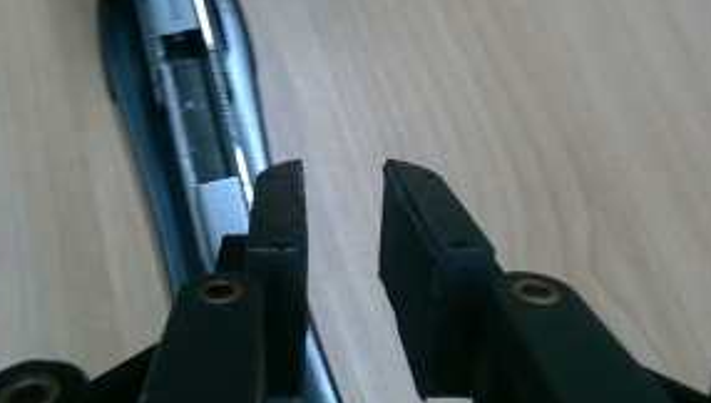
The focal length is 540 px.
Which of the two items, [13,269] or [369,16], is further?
[369,16]

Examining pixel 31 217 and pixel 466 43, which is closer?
pixel 31 217

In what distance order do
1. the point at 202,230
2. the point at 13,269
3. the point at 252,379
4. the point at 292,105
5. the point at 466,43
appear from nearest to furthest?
1. the point at 252,379
2. the point at 202,230
3. the point at 13,269
4. the point at 292,105
5. the point at 466,43

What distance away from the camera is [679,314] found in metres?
0.210

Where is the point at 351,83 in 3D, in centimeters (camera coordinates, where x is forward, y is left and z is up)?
(20.8, 0.2, 4.6)

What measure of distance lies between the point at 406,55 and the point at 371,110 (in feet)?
0.096

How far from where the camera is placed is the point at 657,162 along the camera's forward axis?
22.7 centimetres

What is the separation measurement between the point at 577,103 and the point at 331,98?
0.101m

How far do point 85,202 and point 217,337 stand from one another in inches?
5.37

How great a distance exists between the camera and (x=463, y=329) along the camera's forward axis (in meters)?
0.077

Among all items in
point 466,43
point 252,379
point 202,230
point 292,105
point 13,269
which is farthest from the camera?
point 466,43

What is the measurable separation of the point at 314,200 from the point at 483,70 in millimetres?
90

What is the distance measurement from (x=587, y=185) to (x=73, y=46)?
0.661 ft

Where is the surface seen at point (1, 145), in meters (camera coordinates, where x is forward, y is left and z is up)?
(0.172, 0.121, 0.019)

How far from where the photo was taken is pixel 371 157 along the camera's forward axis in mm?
201

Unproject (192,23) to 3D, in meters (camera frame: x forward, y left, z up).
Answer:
(0.154, 0.049, 0.053)

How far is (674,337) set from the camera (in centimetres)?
20.7

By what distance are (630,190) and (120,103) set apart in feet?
0.630

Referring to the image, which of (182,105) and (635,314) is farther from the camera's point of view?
(635,314)

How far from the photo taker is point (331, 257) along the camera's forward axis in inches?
7.38

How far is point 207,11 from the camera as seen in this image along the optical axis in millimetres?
158

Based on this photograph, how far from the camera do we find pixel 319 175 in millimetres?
194

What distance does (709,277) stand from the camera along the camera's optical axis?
21.7 cm
